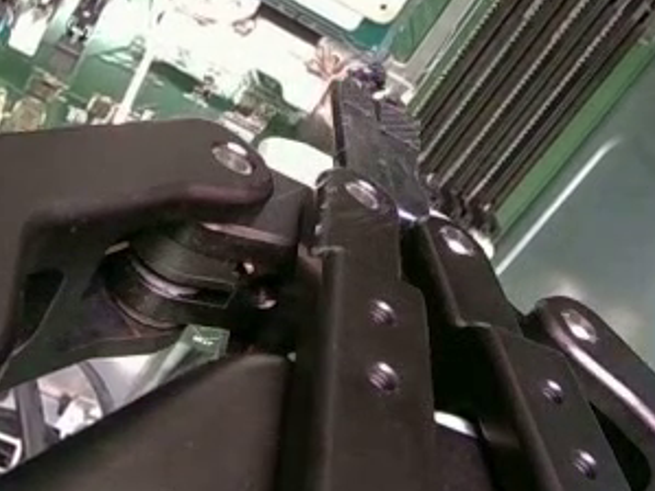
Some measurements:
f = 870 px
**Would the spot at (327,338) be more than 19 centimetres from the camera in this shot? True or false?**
False.

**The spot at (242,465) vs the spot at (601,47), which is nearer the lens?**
The spot at (242,465).

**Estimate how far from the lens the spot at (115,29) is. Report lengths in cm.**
22.3 centimetres.

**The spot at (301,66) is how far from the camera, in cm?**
22.3 centimetres.

